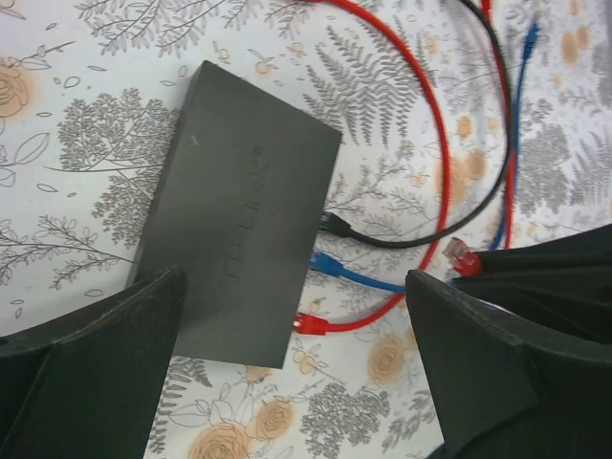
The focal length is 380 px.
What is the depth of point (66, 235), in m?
0.194
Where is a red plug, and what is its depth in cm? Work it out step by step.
Pixel: (464, 260)
Edges: (454, 267), (471, 251)
Size in pixels = sqrt((471 - 454)**2 + (267 - 251)**2) = 23 px
Physical size ~ 1.3 cm
Distance = focal length * physical size / size in pixels = 380 * 1.3 / 23 = 21.5 cm
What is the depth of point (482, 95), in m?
0.368
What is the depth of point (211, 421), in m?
0.235
